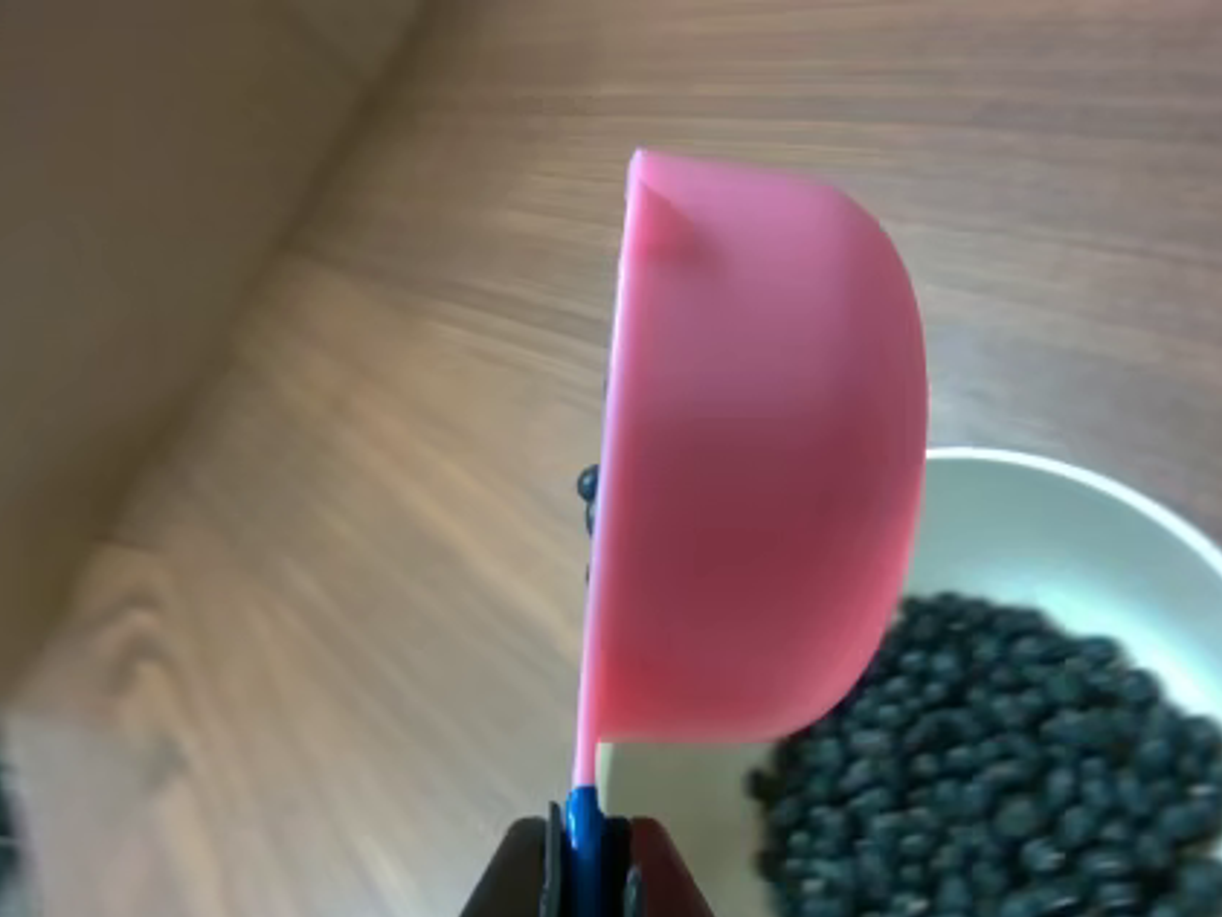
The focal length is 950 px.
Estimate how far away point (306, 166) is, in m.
0.828
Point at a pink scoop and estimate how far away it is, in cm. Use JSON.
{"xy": [764, 378], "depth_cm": 8.8}
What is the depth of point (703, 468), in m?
0.086
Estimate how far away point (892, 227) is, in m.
0.400
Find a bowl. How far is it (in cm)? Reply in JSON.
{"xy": [1043, 535], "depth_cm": 23.4}
